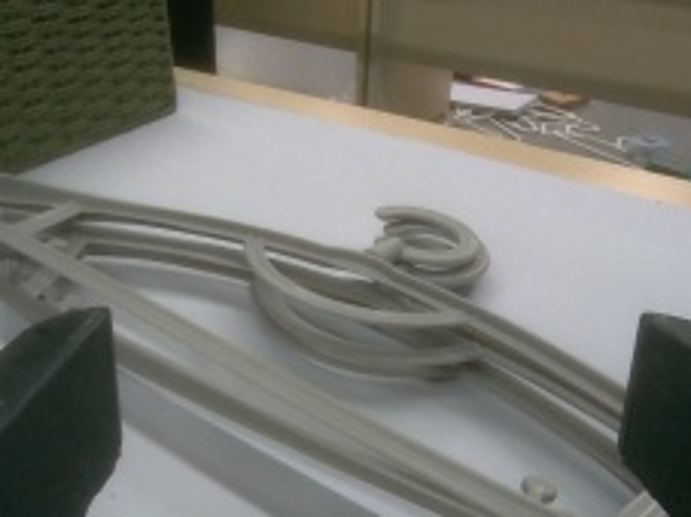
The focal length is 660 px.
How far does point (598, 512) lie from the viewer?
0.786 ft

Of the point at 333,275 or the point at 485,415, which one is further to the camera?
the point at 333,275

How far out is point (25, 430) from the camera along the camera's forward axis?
2.80 inches

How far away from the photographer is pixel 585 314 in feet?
1.123

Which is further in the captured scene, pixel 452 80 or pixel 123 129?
pixel 452 80

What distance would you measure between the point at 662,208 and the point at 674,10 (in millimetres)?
1217

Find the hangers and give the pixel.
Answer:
(321, 314)

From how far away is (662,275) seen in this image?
1.233 ft

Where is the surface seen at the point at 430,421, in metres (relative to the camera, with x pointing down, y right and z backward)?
(0.068, 0.035, -0.275)

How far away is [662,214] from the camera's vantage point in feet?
1.437

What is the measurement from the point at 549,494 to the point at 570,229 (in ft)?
0.698

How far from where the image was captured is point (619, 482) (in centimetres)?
25.1

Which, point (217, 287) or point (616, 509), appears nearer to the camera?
point (616, 509)

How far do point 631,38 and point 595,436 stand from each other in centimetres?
148.3

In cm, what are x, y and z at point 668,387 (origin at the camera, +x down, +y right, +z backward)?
(1.9, 4.6, -9.7)

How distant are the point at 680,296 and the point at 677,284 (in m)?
0.011

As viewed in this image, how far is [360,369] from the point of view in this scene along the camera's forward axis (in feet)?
0.942

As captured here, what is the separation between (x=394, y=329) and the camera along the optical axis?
282mm
